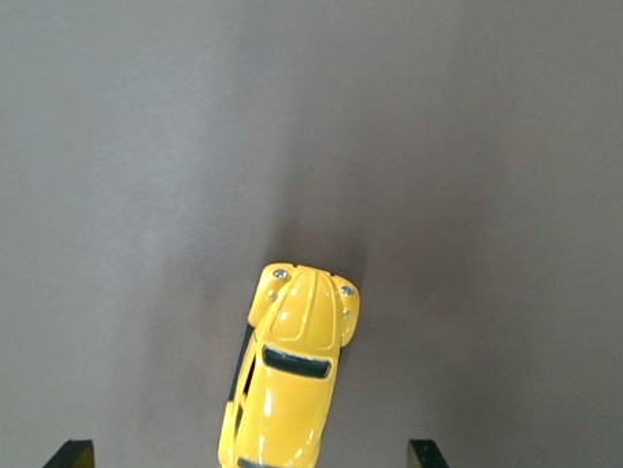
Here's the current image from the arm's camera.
Query: How far does the surface at 447,283 lie from the point of view of this shot? No need to be exact.
Result: It's 257mm away.
Query: Estimate depth: the surface at 91,177. No need to be exact.
Result: I'd say 237mm.
Query: Say the depth of the surface at 500,408. No need to be exact.
Result: About 264mm from the camera.
